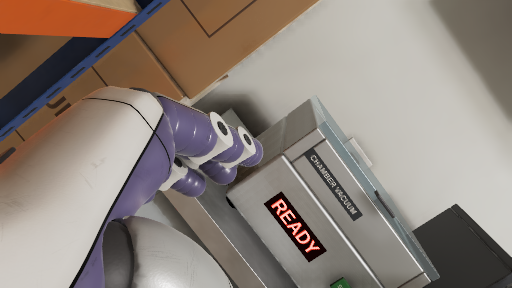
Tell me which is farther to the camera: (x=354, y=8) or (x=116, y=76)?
(x=354, y=8)

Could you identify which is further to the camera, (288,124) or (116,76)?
(288,124)

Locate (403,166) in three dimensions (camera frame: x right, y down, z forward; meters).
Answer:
(0.354, 0.054, 1.120)

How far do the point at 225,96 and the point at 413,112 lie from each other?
0.44 metres

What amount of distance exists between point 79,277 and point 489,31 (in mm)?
1141

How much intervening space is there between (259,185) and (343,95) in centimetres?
51.3

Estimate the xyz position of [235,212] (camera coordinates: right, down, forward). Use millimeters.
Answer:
(-30, 100, 680)

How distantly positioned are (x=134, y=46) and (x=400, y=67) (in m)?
0.67

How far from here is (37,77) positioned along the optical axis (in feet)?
1.79

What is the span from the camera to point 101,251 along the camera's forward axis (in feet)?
0.29

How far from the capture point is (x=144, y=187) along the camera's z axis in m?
0.12

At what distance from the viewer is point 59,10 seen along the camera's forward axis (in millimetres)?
346

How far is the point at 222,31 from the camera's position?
2.022 feet

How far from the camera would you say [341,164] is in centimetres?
64.2

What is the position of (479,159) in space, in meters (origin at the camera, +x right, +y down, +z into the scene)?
(0.527, 0.037, 1.101)

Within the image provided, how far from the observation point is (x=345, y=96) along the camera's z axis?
1.10 metres

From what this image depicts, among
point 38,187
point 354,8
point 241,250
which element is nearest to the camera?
point 38,187

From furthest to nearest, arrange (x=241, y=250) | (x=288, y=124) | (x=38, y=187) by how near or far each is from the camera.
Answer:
(x=288, y=124) → (x=241, y=250) → (x=38, y=187)

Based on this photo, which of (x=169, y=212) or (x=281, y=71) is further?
(x=281, y=71)

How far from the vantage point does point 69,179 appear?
0.09m

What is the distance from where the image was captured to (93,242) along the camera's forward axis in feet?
0.29

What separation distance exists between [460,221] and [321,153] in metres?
0.45

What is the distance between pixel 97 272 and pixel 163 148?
0.05 m
